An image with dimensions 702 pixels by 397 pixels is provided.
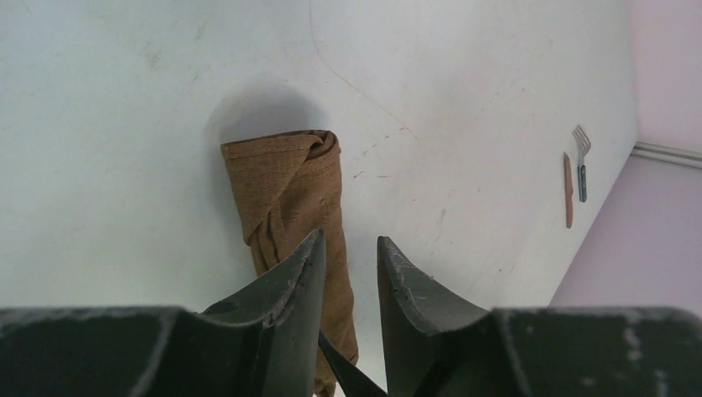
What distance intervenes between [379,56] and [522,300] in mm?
620

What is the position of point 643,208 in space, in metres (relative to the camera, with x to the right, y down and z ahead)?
(0.683, 0.020, 0.827)

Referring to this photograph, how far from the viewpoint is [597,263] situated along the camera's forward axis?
842mm

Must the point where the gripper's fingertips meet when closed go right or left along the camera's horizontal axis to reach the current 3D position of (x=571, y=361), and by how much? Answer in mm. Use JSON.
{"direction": "right", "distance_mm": 21}

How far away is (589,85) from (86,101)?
65.4cm

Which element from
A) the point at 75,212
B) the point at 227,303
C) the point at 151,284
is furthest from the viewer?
the point at 151,284

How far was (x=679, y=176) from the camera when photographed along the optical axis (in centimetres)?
80.9

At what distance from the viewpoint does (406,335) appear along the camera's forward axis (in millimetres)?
64

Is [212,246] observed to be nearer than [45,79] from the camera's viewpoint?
No

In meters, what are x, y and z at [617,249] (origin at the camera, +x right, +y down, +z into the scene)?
(0.621, 0.116, 0.828)

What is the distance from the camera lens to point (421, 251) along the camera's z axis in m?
0.421

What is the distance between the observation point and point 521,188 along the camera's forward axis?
53.3cm

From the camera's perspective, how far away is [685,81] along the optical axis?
24.40 inches

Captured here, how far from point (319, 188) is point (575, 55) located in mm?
461

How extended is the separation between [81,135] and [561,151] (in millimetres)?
628

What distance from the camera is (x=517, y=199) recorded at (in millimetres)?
538

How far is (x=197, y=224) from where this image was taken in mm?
239

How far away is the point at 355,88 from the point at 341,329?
0.686 feet

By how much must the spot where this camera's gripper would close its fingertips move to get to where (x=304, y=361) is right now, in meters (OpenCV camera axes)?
(-0.011, 0.023, -0.061)

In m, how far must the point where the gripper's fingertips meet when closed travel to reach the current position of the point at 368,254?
0.216

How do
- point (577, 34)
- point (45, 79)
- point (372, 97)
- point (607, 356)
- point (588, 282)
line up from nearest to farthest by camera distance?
point (607, 356), point (45, 79), point (372, 97), point (577, 34), point (588, 282)

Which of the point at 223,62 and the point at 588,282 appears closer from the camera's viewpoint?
the point at 223,62

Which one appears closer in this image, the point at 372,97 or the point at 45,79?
the point at 45,79

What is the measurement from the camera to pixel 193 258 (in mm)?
245

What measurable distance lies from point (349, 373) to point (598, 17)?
583mm

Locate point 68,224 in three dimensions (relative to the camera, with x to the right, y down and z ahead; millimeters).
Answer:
(-156, 13, 193)

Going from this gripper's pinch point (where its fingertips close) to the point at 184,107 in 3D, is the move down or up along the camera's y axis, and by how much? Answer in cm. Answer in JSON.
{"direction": "up", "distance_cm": 7.3}
